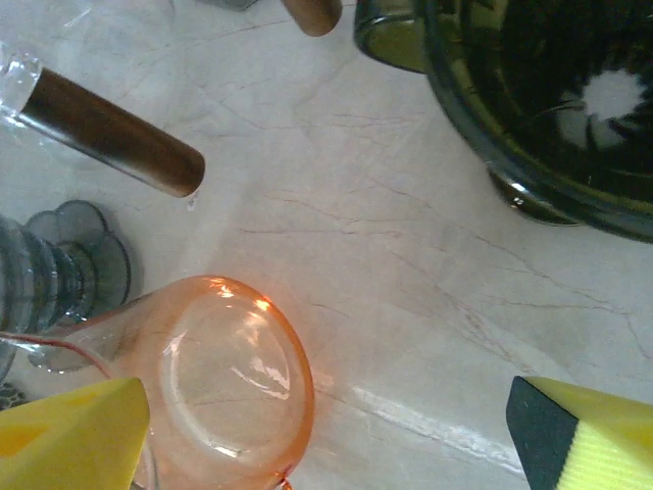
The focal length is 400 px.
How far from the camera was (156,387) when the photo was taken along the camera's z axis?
0.211 metres

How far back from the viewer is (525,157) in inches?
2.97

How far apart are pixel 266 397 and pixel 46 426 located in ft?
0.428

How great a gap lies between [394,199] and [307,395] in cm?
9.5

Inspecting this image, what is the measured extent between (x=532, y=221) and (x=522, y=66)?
0.057 m

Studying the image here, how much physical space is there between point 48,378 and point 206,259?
0.147m

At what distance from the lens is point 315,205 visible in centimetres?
18.1

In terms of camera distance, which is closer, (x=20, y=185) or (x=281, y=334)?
(x=281, y=334)

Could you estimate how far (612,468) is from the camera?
62mm

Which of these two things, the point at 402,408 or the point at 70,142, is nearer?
the point at 70,142

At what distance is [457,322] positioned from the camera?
0.157 m

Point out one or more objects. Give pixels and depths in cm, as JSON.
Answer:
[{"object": "dark green dripper", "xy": [551, 103], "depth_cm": 13.5}, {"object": "brown wooden handle", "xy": [112, 133], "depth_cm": 13.8}, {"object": "orange dripper", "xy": [219, 379], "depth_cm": 20.0}]

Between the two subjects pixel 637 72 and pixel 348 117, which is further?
pixel 348 117

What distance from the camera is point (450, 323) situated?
0.158 m

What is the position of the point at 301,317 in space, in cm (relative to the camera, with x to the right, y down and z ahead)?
(-0.9, 3.3, 18.3)

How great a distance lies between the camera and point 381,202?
0.169 meters

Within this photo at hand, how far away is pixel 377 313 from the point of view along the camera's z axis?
170 millimetres

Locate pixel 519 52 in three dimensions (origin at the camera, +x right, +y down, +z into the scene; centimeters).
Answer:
(5.5, -5.4, 11.1)
